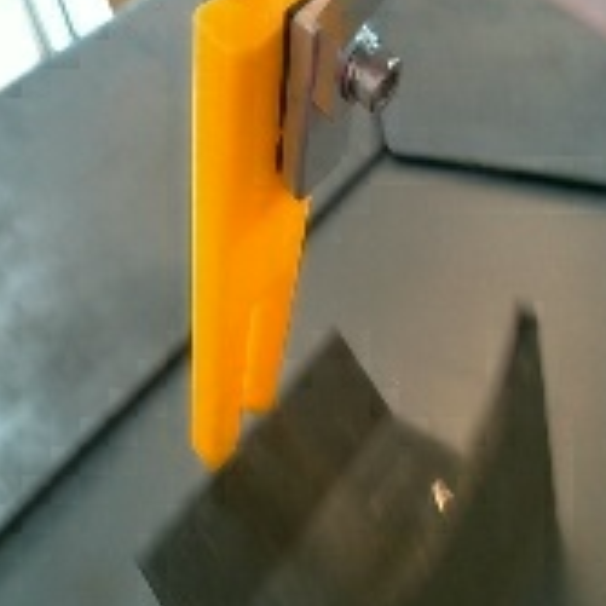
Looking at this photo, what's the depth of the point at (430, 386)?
approximately 11.5 in
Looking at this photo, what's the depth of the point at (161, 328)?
approximately 14.5 in
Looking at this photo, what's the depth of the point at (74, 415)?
approximately 13.2 in
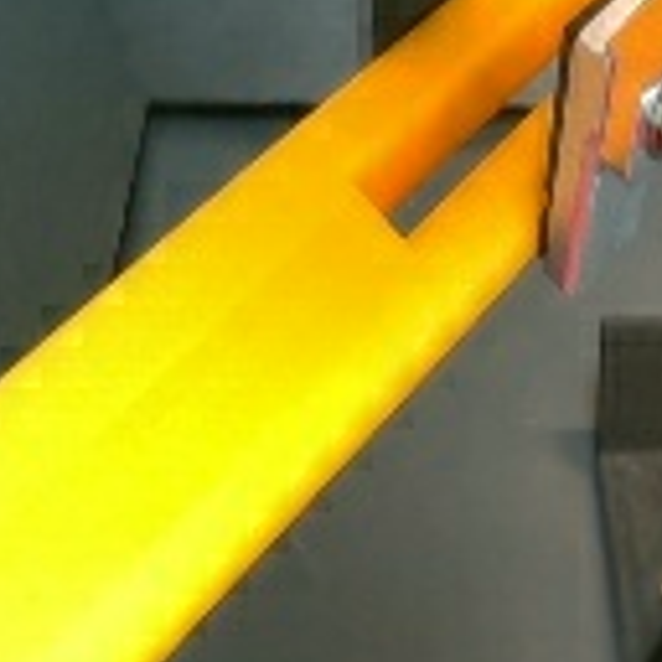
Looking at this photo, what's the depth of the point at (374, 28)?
approximately 6.1 in
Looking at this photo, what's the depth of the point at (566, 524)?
approximately 12.1 in
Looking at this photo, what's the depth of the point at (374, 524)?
approximately 12.4 in
